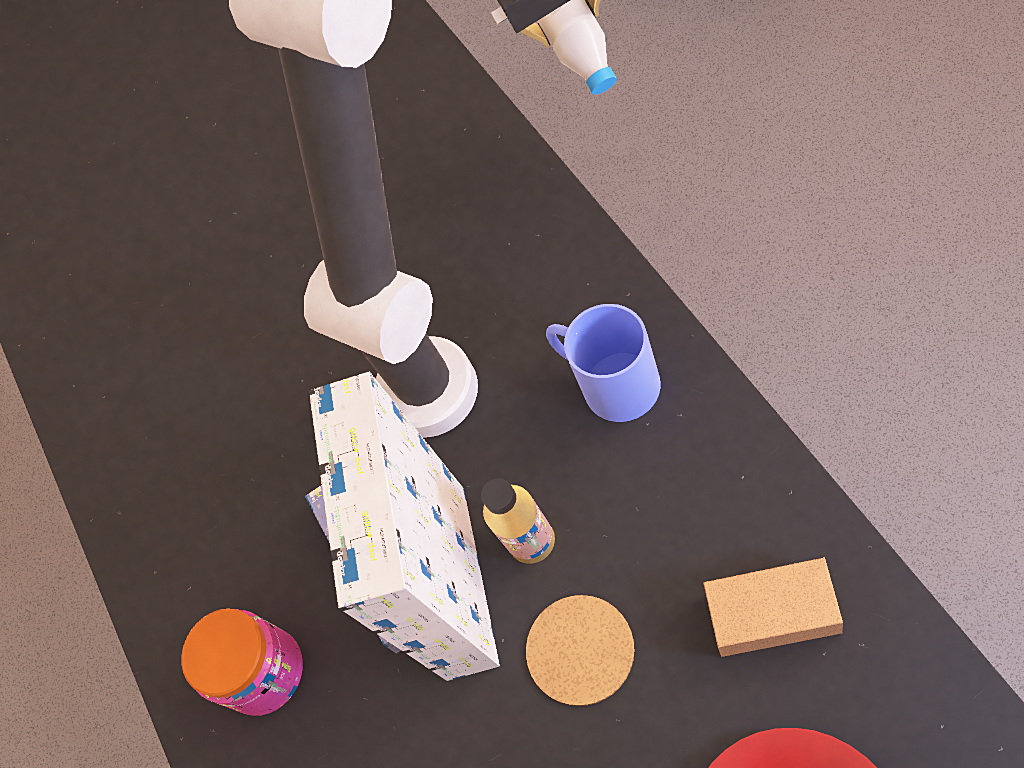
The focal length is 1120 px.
Operator: What's the distance to the bottle located at <579, 43> from the camera position? (Unit: millimetres)
Robot: About 1172 mm
Operator: What's the distance to the box located at <399, 531> from the camera position? (Unit: millimetres)
Robot: About 866 mm
Operator: How much distance separates the camera from the jar located at <242, 662>? (Unit: millimetres)
Robot: About 1042 mm
Operator: Less than 700 mm between the lens and the spot at <718, 617>? Reply YES or NO.
Robot: NO
Operator: From the camera's point of view, is the coaster located at <580, 650> more than 2500 mm away? Reply YES or NO.
Robot: NO
Operator: Give me the direct distance from the coaster located at <580, 650> to the box located at <399, 531>. (Unit: millimetres)
Robot: About 285 mm
Operator: Give me the depth of the spot at <556, 626>. (Unit: millimetres)
Robot: About 1079 mm
Operator: Tell me the distance between the camera and the spot at <585, 30>. (Unit: millimetres)
Robot: About 1172 mm
